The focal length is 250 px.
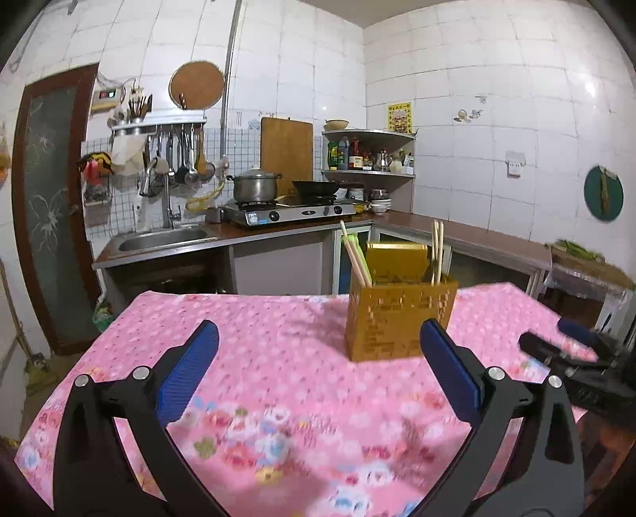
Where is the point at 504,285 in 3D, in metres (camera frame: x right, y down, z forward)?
(0.566, 0.097, 0.582)

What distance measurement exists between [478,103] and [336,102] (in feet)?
3.838

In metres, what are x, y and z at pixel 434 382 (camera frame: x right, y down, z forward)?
(0.168, 0.185, 0.289)

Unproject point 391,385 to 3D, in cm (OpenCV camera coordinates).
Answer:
(10.2, 18.2, 29.3)

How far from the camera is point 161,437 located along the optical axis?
39 millimetres

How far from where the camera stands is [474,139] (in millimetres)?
1340

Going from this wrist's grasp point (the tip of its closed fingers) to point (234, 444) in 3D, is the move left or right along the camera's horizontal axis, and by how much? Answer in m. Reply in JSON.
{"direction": "left", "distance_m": 0.089}

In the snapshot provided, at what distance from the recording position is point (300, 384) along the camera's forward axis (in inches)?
11.71

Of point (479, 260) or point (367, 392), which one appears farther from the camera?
point (479, 260)

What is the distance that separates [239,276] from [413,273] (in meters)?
0.915

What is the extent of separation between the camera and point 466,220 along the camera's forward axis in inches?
60.59

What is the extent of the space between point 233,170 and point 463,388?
1.648 m

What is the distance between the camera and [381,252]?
0.375 metres

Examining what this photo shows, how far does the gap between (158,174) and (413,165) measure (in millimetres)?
1819

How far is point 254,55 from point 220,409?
6.368 ft

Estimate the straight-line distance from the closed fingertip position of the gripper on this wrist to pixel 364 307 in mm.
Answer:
201

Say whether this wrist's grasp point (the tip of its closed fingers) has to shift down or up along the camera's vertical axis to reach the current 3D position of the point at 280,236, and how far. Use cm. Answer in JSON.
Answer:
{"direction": "up", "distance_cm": 11.7}

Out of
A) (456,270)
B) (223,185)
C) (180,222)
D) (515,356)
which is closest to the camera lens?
(515,356)

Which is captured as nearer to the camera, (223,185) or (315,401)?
(315,401)

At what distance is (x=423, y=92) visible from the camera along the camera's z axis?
1.539 m

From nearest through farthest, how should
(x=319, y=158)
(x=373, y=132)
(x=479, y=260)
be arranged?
1. (x=479, y=260)
2. (x=373, y=132)
3. (x=319, y=158)

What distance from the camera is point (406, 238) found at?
134.6 centimetres

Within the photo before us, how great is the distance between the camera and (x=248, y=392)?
0.900 ft

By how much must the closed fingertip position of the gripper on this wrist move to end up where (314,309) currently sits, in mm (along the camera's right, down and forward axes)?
(-6, 77, 357)

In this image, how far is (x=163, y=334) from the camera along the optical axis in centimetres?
36.4

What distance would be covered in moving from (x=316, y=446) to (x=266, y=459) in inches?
2.21

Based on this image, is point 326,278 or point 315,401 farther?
point 326,278
